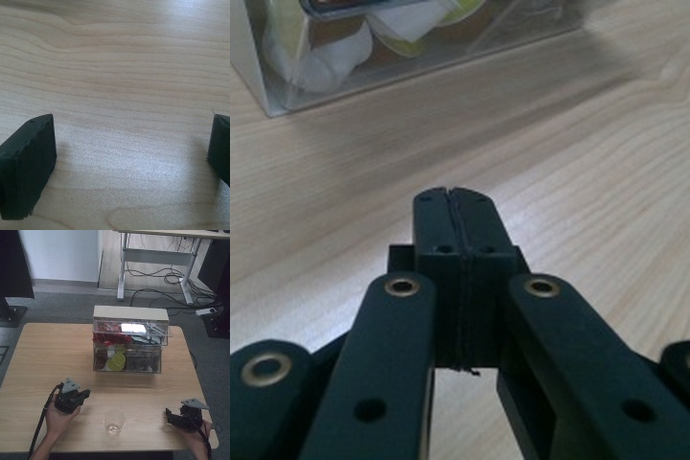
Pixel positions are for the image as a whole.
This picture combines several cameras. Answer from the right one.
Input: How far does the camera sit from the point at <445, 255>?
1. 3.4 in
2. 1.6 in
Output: 1
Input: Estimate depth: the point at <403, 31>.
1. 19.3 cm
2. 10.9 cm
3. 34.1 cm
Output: 1
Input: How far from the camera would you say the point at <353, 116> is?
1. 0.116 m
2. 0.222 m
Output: 2
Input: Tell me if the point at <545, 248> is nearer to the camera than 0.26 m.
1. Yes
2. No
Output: 1
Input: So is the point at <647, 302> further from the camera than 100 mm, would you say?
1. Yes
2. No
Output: 1
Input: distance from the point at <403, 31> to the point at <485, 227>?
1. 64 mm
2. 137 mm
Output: 2
